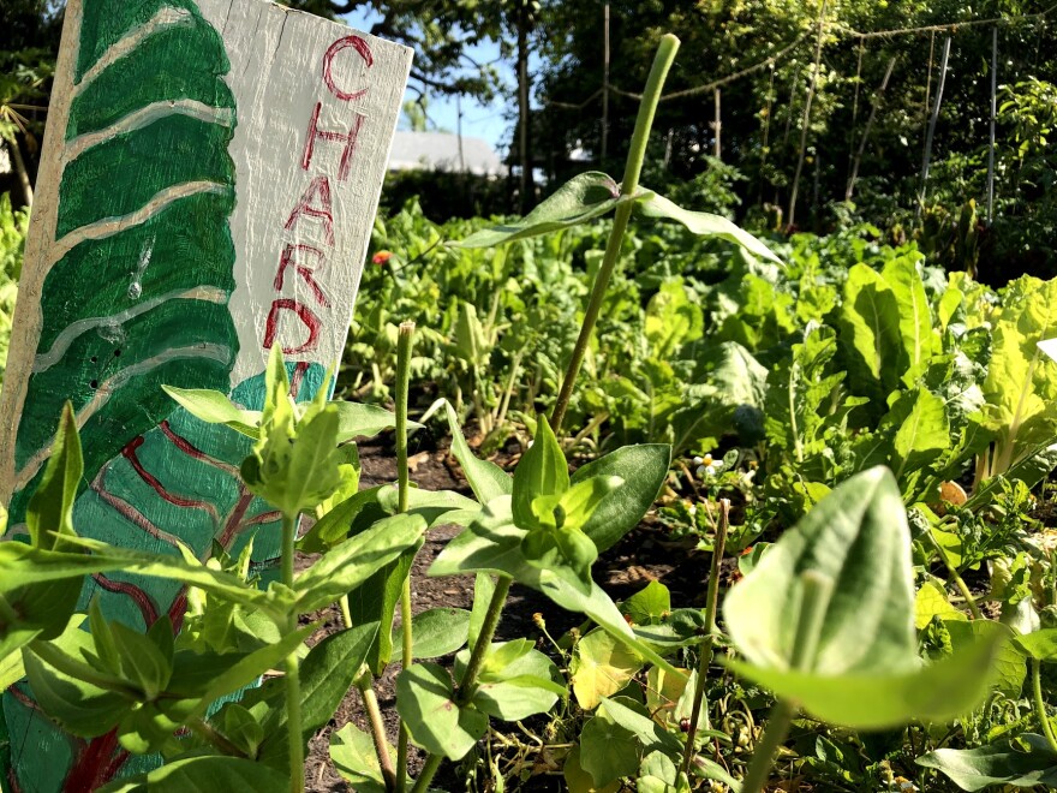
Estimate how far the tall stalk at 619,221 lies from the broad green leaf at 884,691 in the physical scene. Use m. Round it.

0.29 m.

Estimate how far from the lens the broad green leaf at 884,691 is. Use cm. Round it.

40 cm.

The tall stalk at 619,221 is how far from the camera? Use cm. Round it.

63 cm.

